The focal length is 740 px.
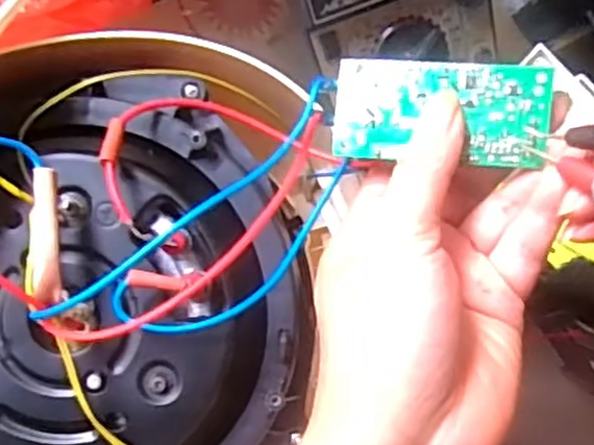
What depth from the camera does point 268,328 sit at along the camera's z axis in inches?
12.75

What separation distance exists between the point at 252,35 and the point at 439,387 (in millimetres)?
392

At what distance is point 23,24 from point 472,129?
0.920 ft

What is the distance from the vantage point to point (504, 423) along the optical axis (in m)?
0.253

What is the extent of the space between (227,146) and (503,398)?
16.7 centimetres

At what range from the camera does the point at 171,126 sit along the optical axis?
0.328 m

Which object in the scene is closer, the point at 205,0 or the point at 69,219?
the point at 69,219

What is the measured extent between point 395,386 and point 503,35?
454 mm

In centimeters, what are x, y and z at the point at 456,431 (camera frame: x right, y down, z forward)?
(5.4, 7.1, 24.5)

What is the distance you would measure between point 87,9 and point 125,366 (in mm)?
250

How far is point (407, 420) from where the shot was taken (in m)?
0.236

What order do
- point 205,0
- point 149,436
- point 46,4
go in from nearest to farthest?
1. point 149,436
2. point 46,4
3. point 205,0

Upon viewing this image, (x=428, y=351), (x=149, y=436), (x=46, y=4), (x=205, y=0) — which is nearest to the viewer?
(x=428, y=351)

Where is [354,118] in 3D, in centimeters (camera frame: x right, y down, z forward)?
(2.4, -4.2, 30.6)

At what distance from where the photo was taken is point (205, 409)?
1.010ft

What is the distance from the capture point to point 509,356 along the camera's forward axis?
0.268m

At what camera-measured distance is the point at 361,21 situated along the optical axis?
16.79 inches

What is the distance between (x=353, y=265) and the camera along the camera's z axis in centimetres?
26.2

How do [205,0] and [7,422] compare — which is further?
[205,0]

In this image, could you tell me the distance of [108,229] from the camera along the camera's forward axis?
30.9 cm

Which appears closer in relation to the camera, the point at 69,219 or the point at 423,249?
the point at 423,249

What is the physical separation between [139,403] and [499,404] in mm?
144

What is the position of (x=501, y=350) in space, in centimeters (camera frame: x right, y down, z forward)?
(7.6, 4.7, 26.9)
